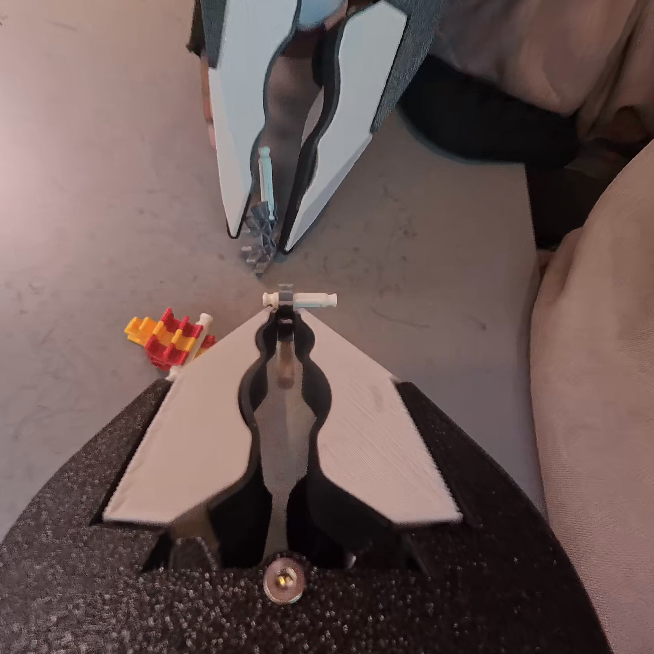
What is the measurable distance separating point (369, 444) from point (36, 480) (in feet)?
0.419

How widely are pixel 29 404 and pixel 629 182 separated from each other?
32.7cm

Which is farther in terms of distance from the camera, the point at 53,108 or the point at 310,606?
the point at 53,108

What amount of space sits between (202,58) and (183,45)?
7.6cm

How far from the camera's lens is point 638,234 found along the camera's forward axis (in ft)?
0.714

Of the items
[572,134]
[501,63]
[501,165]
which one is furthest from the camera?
[572,134]

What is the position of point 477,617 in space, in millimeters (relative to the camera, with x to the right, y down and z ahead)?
(20, 39, 48)

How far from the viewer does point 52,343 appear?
0.139m

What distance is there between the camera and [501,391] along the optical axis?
0.213m

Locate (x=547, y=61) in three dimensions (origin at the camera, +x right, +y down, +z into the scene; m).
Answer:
(0.140, -0.169, 0.262)

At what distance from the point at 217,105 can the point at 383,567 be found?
16.6 cm

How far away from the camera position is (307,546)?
0.476ft

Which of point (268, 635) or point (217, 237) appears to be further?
point (217, 237)

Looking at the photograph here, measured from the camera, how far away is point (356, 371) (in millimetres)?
101

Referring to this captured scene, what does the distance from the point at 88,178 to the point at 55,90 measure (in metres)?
0.057

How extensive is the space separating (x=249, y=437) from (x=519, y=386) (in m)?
0.191

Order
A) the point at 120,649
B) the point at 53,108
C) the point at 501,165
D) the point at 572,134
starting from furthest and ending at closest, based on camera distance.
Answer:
1. the point at 572,134
2. the point at 501,165
3. the point at 53,108
4. the point at 120,649

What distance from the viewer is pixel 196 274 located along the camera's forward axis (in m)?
0.174

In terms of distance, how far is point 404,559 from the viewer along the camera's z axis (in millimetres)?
59

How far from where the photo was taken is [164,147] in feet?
0.640

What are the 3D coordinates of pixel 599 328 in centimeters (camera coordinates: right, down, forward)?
(14.3, 0.2, 20.8)

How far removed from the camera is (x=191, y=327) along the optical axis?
0.474ft
